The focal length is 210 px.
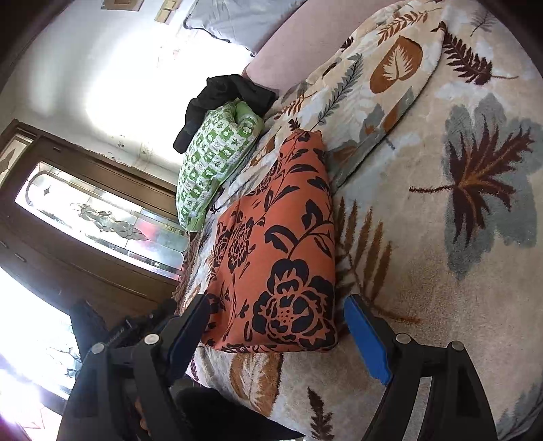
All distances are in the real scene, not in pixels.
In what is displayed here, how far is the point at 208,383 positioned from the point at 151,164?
1.365 metres

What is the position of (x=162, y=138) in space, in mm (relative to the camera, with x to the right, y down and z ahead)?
(-686, -605, 1021)

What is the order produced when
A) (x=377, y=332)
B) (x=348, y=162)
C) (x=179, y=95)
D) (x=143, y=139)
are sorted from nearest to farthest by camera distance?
(x=377, y=332)
(x=348, y=162)
(x=179, y=95)
(x=143, y=139)

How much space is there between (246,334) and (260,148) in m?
0.536

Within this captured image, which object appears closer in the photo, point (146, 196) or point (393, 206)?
point (393, 206)

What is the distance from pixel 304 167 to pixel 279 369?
21.9 cm

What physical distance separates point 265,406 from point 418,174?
30.2 centimetres

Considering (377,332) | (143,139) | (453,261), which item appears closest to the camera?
(377,332)

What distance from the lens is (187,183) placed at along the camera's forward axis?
0.666m

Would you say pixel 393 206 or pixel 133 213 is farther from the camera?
pixel 133 213

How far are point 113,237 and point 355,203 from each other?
123.9 centimetres

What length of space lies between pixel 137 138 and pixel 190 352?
1.421 metres

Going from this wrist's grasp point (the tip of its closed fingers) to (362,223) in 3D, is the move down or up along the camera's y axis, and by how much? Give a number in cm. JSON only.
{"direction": "up", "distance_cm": 5.1}

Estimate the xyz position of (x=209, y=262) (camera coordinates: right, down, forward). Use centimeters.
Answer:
(-17.9, 6.6, 55.1)

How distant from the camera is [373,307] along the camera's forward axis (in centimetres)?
14.0

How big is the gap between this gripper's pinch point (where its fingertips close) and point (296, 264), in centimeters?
3.3

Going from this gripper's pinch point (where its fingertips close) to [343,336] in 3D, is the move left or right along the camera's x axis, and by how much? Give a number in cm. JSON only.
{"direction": "right", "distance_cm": 5.5}

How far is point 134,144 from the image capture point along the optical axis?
1.031 metres

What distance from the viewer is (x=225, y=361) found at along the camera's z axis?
288 mm

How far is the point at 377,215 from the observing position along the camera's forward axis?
17.3 centimetres

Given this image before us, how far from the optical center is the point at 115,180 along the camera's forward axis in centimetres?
100.7

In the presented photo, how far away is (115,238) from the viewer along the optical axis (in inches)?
36.77

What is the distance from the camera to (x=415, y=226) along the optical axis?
0.445 feet

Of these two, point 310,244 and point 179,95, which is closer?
point 310,244

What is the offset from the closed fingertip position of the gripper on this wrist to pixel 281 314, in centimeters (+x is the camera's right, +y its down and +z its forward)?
(0.3, 1.7, 1.1)

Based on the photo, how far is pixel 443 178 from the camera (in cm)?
12.2

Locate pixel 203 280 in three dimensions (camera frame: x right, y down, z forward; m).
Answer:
(-0.197, 0.115, 0.537)
